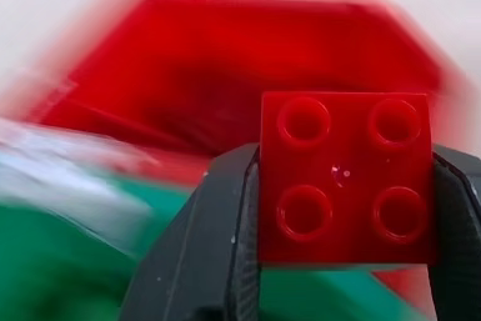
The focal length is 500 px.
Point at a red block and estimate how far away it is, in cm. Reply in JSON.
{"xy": [346, 196], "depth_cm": 8.8}
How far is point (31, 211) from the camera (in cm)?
18.9
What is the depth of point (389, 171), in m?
0.09
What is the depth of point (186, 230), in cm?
6.8
